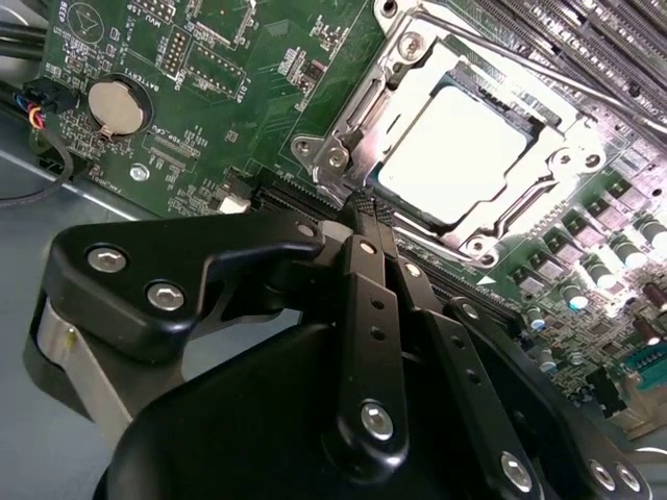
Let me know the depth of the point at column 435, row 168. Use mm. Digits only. 152
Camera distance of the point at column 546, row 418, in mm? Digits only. 88
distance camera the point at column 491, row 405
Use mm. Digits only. 77
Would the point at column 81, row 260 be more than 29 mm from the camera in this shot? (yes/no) yes
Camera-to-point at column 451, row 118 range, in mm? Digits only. 140
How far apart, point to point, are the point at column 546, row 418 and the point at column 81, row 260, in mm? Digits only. 97
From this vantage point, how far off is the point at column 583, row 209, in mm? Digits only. 166
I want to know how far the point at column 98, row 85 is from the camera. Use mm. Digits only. 146
